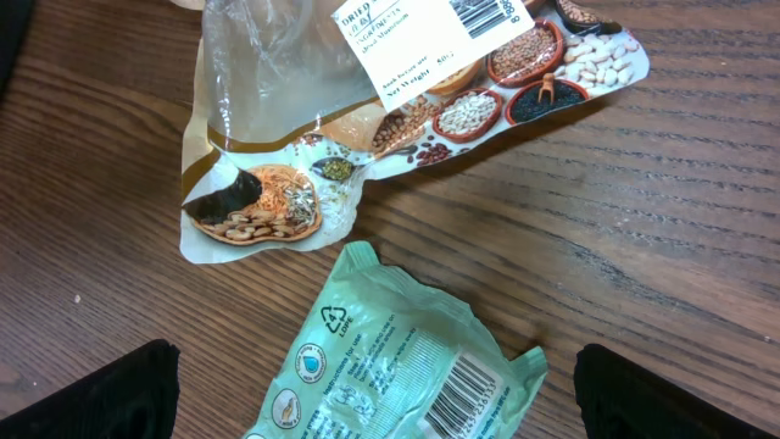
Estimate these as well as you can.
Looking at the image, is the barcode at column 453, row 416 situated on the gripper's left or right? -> right
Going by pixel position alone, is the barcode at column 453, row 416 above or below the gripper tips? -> below
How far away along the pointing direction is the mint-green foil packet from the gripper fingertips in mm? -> roughly 22 mm
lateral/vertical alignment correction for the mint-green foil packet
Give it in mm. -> right 4 mm, then down 25 mm
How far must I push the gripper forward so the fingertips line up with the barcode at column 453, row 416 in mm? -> roughly 11 mm
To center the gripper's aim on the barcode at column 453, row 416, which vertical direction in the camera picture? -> down
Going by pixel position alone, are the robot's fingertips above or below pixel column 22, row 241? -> below
